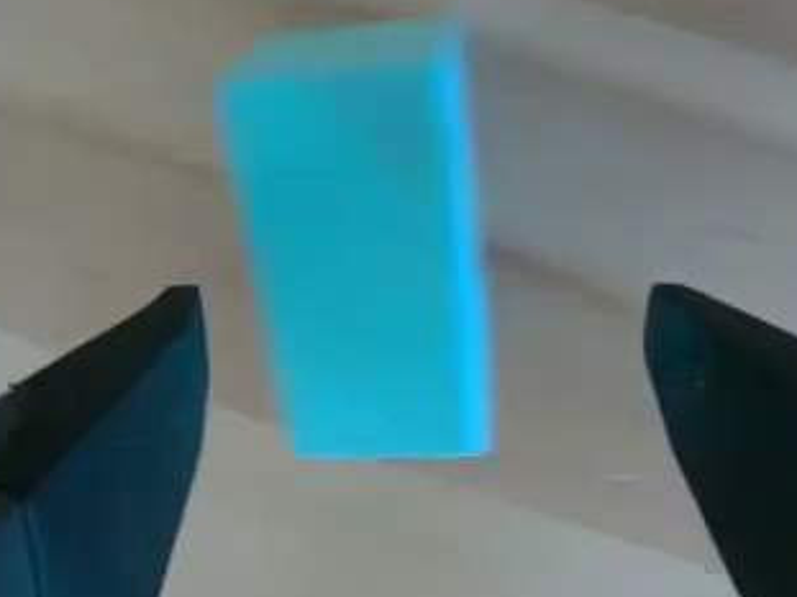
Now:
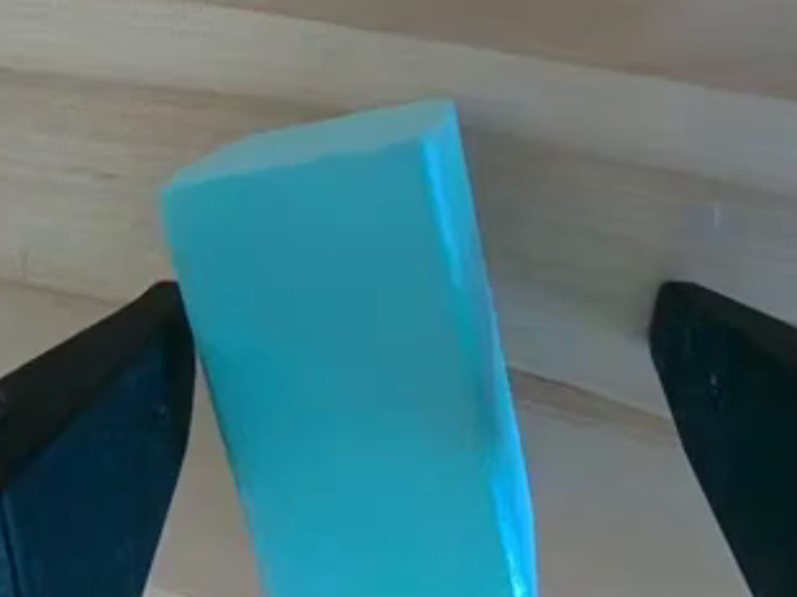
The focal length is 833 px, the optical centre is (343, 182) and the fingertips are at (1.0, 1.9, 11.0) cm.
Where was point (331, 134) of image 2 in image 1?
[359, 45]
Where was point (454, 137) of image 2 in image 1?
[464, 55]
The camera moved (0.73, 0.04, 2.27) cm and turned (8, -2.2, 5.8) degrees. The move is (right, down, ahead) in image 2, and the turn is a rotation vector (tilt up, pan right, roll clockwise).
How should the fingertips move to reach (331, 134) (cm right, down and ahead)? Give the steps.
Same point in image 1: (359, 45)
Lens distortion: small
Without the rotation = (359, 45) rotated by (-8, 2.2, -5.8) degrees = (383, 160)
Parallax in x = 383 - 331 = 52 px
Pixels from centre = 383 - 343 = 40 px
Depth = (focal length * move right - pixels from centre * move ahead) / parallax = (833 * 0.73 - 40 * 2.27) / 52 = (608.09 - 90.8) / 52 = 517.29 / 52 = 9.9 cm
Right of the camera = (x - centre x) * depth / focal length = (331 - 343) * 9.9 / 833 = -0.1 cm
Down from the camera = (y - centre y) * depth / focal length = (134 - 182) * 9.9 / 833 = -0.6 cm
Offset = (right, down, depth) - fingertips = (-0.1, -0.6, 9.9) - (1.0, 1.9, 11.0) = (-1.1, -2.5, -1.1) cm
Between the fingers? no
